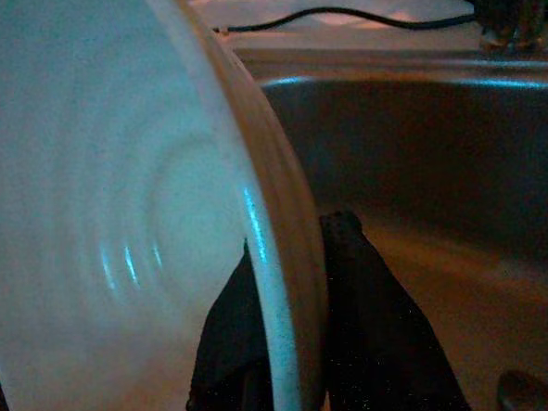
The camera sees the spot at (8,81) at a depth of 126 mm.
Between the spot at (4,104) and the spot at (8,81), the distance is 10 mm.
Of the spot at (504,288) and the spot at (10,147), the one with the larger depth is the spot at (504,288).
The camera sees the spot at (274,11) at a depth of 408 mm.
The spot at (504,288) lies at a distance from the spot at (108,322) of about 316 mm.
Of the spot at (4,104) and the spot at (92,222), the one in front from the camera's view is the spot at (4,104).
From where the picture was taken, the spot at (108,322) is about 163 mm away.
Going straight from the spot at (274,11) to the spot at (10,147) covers 345 mm.
